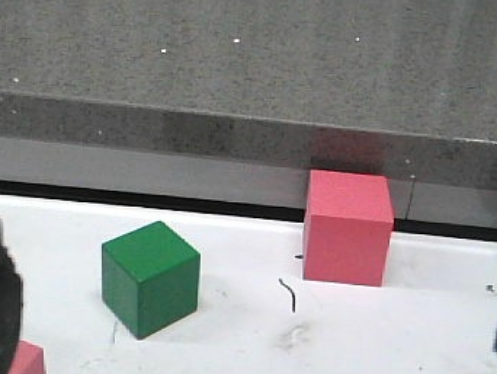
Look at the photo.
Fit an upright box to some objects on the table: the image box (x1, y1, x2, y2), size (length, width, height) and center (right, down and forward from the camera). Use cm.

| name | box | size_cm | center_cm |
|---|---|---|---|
| green cube | [102, 221, 201, 339] | [4.8, 4.8, 4.9] | [-6.6, 6.4, 48.6] |

